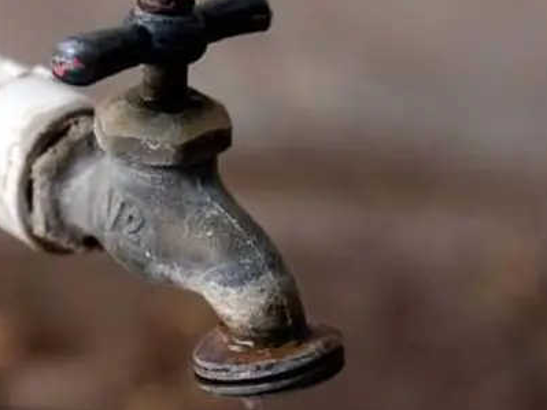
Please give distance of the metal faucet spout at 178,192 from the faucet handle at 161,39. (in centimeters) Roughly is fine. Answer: 3
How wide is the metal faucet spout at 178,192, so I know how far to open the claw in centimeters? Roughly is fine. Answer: 3
